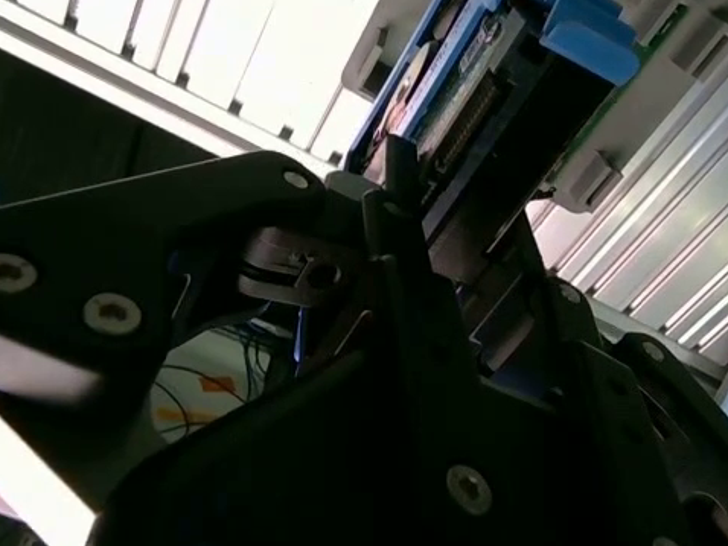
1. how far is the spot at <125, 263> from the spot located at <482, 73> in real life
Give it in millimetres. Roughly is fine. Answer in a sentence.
They're about 90 mm apart.
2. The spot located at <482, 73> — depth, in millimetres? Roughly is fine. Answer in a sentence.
The spot located at <482, 73> sits about 133 mm away.
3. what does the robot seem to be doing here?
handling a computer-like part
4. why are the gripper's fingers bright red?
they aren't, they're black
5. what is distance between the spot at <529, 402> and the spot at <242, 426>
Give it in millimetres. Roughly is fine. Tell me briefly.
Somewhere around 45 mm.
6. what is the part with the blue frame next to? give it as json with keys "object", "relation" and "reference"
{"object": "blue-framed part", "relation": "next to", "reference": "black gripper fingers"}
